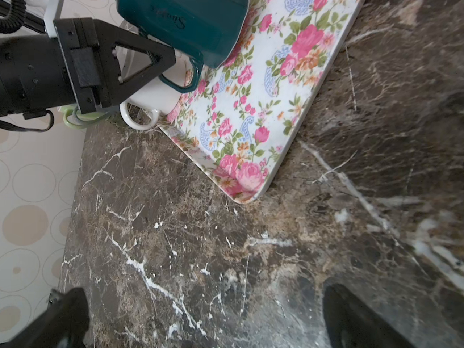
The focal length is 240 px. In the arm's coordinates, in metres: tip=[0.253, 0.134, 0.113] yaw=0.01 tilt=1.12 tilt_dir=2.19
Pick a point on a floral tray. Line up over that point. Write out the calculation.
Floral tray: pixel (293, 95)
Going straight down, the gripper lands at: (326, 281)
Gap right in the image ≈ -0.001 m
Gap up in the image ≈ 0.130 m
Image right, in the arm's axes = (cos(yaw), sin(yaw)) = (cos(0.01), sin(0.01)) = (1.000, 0.010)
Image up, in the arm's axes = (-sin(yaw), cos(yaw)) = (-0.010, 1.000)
Move = gap right × image right + gap up × image up = -0.001 × (1.000, 0.010) + 0.130 × (-0.010, 1.000) = (-0.002, 0.130) m
Target = tip + move = (0.253, 0.134) + (-0.002, 0.130) = (0.251, 0.264) m
Distance to move = √((-0.002)² + 0.130²) = 0.130 m
Lined up before the move (within 0.02 m)? 0.130 ≥ 0.02, so no
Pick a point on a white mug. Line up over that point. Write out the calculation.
White mug: pixel (157, 96)
Going straight down, the gripper lands at: (326, 281)
Gap right in the image ≈ -0.171 m
Gap up in the image ≈ 0.203 m
Image right, in the arm's axes = (cos(yaw), sin(yaw)) = (cos(0.01), sin(0.01)) = (1.000, 0.010)
Image up, in the arm's axes = (-sin(yaw), cos(yaw)) = (-0.010, 1.000)
Move = gap right × image right + gap up × image up = -0.171 × (1.000, 0.010) + 0.203 × (-0.010, 1.000) = (-0.173, 0.201) m
Target = tip + move = (0.253, 0.134) + (-0.173, 0.201) = (0.080, 0.335) m
Distance to move = √((-0.173)² + 0.201²) = 0.265 m
Lined up before the move (within 0.02 m)? 0.265 ≥ 0.02, so no
